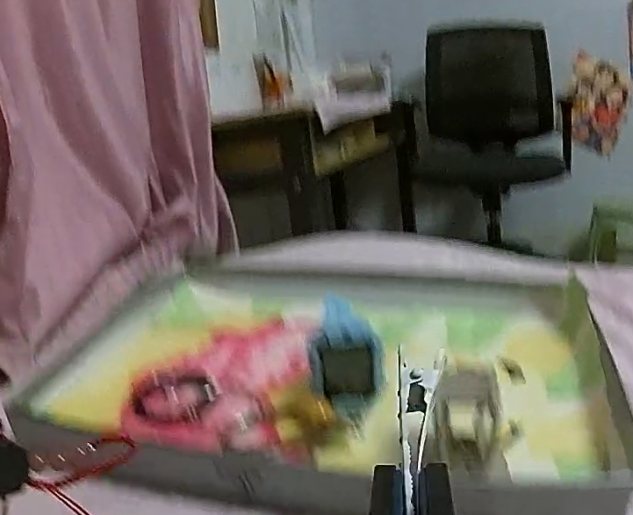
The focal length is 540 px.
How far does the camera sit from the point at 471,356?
354 mm

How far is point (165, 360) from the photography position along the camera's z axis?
381 millimetres

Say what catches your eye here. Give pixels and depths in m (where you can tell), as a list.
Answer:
- bracelet [89, 460]
- blue watch [343, 366]: 0.288 m
- silver toothed hair clip [418, 396]

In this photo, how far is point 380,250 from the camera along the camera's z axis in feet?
2.036

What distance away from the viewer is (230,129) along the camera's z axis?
43.80 inches

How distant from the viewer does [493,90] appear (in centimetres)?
178.5

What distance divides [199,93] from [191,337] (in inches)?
31.51

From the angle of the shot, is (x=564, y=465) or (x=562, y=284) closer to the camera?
(x=564, y=465)

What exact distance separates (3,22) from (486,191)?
1420 mm

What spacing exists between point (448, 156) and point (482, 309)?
4.819 feet

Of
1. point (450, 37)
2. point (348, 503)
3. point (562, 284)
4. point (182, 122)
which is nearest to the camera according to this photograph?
point (348, 503)

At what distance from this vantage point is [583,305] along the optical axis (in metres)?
0.347

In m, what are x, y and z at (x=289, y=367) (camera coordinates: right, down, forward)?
(-0.019, 0.073, 0.357)

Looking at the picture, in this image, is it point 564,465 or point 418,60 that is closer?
point 564,465

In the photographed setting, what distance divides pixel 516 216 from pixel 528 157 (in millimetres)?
480

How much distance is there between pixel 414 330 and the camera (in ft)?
1.308

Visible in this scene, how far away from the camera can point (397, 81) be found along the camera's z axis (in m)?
2.083

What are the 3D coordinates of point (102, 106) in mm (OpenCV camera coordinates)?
(-385, -276, 887)
